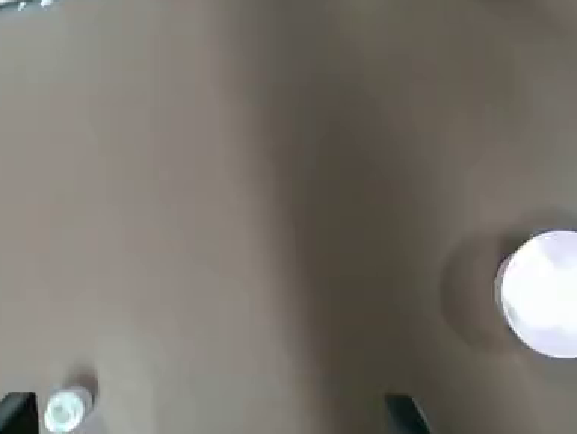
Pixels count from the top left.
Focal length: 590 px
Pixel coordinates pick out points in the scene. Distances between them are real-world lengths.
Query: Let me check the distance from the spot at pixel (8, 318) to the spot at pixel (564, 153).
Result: About 0.601 metres.
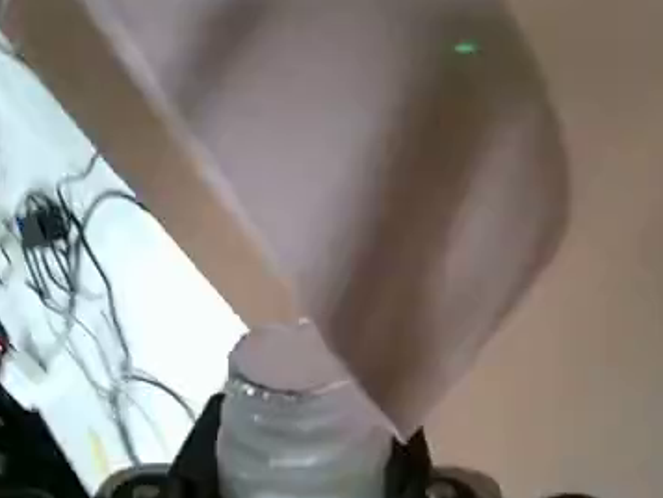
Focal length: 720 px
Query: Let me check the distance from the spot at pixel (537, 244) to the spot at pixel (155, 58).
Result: About 0.079 metres.
